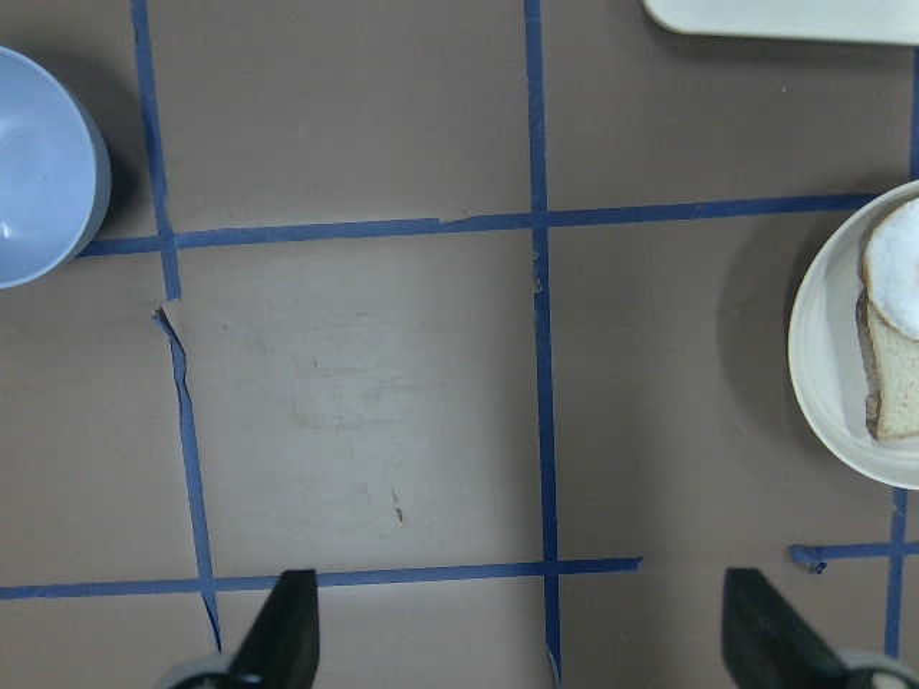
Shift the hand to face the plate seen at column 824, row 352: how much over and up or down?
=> Right by 0.220m / up by 0.023m
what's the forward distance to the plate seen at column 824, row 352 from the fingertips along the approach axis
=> 0.278m
